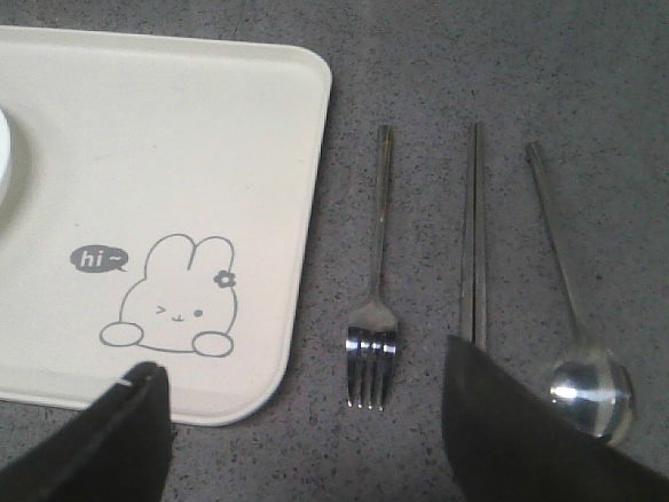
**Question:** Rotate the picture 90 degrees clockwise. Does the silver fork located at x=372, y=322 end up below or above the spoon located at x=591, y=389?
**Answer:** above

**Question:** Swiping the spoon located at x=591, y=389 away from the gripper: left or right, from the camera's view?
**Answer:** right

